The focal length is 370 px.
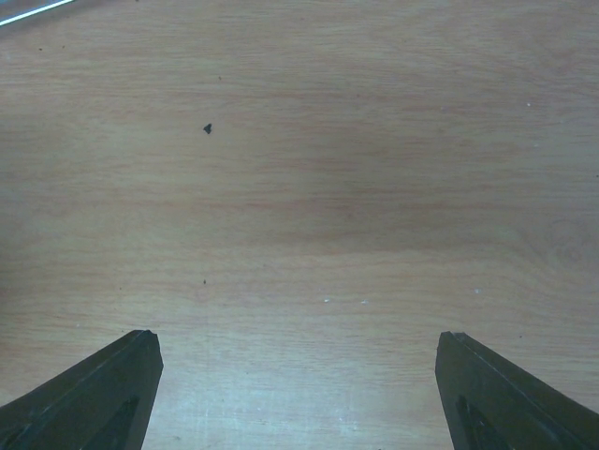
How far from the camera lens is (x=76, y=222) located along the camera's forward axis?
20.9 centimetres

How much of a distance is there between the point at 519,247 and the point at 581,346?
5.7 cm

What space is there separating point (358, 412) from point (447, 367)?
0.119m

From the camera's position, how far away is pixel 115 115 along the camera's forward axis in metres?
0.210

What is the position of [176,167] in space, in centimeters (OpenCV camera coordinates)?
(-6.7, -3.1, 20.5)

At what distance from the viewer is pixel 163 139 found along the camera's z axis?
0.207 metres

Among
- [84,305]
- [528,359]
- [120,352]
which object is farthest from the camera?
[84,305]

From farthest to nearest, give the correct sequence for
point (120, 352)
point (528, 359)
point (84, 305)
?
point (84, 305), point (528, 359), point (120, 352)

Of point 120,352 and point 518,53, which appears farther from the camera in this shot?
point 518,53

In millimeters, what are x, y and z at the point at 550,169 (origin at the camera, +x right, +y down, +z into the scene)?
(131, -27, 188)

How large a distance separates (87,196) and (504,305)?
9.21 inches

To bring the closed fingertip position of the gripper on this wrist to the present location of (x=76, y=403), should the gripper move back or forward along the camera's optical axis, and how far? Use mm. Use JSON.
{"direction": "back", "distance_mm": 34}

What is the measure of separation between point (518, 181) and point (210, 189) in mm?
163

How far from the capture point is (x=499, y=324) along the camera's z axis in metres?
0.186

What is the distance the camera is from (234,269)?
19.9 centimetres

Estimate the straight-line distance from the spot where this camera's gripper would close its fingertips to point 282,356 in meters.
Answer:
0.106

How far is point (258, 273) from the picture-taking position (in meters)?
0.198

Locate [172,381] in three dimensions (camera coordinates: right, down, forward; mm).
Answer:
(-67, 86, 199)

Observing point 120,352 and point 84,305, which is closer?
point 120,352

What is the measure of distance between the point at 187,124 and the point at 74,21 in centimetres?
9.6

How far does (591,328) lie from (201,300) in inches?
7.89

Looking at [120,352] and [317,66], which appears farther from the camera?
[317,66]

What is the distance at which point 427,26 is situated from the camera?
0.197 m

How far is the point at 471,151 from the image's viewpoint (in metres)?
0.192

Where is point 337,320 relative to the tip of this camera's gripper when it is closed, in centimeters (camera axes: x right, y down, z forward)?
(2.1, 1.7, 9.8)

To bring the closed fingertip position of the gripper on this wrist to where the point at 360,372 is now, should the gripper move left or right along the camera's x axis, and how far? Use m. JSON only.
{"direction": "right", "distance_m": 0.033}

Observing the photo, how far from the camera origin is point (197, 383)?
19.8 centimetres
